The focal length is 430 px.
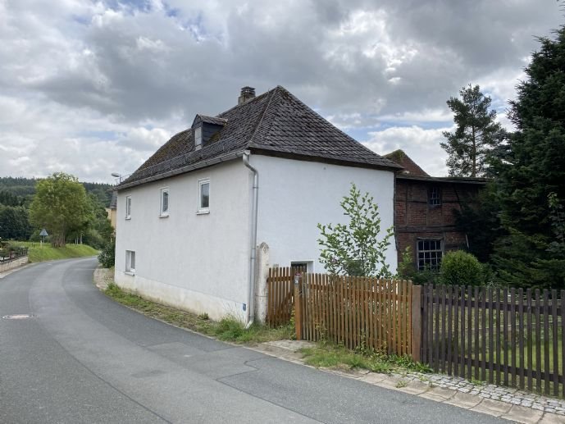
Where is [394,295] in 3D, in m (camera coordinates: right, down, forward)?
(1.97, 1.47, 7.50)

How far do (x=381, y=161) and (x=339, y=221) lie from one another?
258 cm

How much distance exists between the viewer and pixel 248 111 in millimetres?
14946

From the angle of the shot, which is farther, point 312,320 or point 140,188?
point 140,188

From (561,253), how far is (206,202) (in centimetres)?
988

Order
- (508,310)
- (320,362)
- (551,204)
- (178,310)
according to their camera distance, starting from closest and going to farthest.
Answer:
(508,310) < (320,362) < (551,204) < (178,310)

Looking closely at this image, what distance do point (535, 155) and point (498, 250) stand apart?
12.0 feet

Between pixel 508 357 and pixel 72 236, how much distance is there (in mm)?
68499

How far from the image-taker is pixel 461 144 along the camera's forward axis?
32.1m

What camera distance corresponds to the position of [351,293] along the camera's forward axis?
8311mm

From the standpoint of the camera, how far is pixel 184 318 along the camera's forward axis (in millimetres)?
12542

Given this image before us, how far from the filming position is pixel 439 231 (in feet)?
60.0

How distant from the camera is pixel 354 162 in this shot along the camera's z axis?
12.8 m

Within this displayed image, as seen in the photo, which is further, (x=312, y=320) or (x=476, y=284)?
(x=476, y=284)

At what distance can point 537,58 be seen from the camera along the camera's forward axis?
501 inches

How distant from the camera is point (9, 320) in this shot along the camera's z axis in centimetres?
1239

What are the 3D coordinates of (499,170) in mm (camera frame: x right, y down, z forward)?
(6656, -1257, 13088)

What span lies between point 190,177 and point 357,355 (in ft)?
27.2

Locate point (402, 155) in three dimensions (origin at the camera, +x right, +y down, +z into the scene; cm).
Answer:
(796, -376, 2841)

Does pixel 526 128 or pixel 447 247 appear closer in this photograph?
pixel 526 128

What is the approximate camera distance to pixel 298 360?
7875mm

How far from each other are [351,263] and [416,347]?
2.42 metres

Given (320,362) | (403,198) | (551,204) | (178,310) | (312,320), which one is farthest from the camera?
(403,198)
